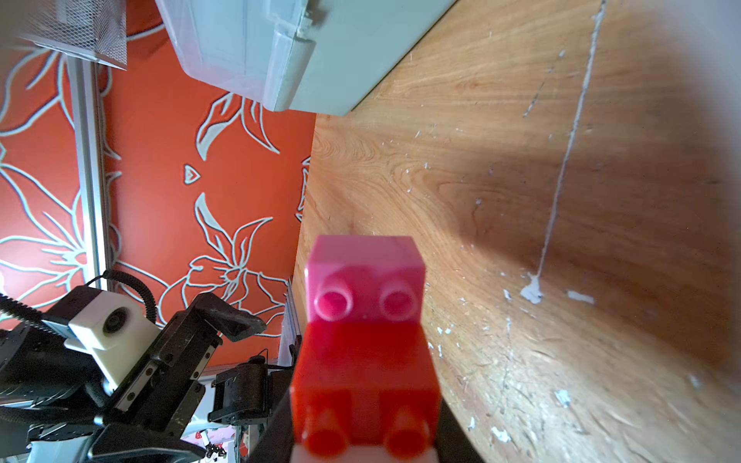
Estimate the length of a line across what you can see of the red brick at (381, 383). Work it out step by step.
True size: about 3.4 cm
Edges: (292, 382), (438, 384)
Size in pixels = sqrt((438 - 292)^2 + (384 - 382)^2) = 146 px
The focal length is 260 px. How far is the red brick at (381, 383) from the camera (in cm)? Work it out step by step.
Distance from the camera = focal length * true size / size in pixels = 260 * 3.4 / 146 = 6.1 cm
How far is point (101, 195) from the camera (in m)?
0.595
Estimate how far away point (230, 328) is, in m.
0.307
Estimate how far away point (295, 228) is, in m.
0.750
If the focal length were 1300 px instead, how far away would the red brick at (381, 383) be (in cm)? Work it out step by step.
Distance from the camera = focal length * true size / size in pixels = 1300 * 3.4 / 146 = 30.3 cm
